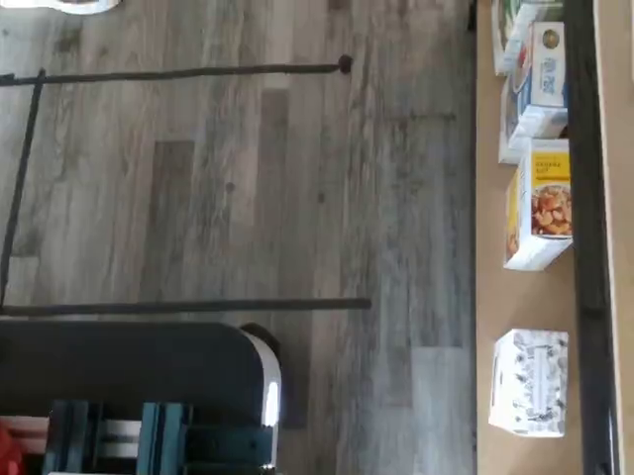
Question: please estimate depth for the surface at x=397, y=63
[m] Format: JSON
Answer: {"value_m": 1.136}

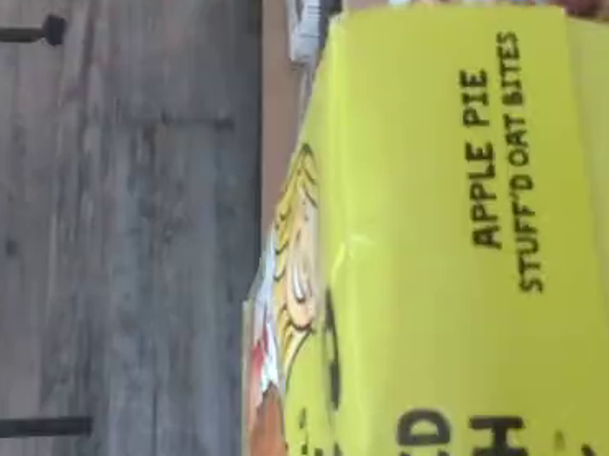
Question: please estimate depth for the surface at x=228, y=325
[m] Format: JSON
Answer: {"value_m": 1.038}

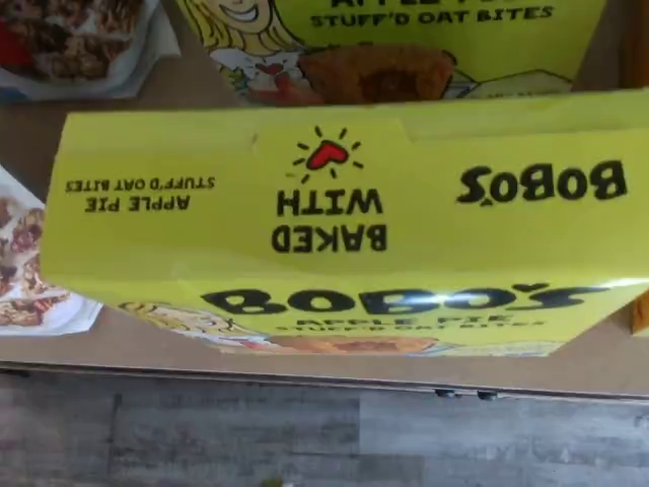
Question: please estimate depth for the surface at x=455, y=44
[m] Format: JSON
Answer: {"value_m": 0.240}

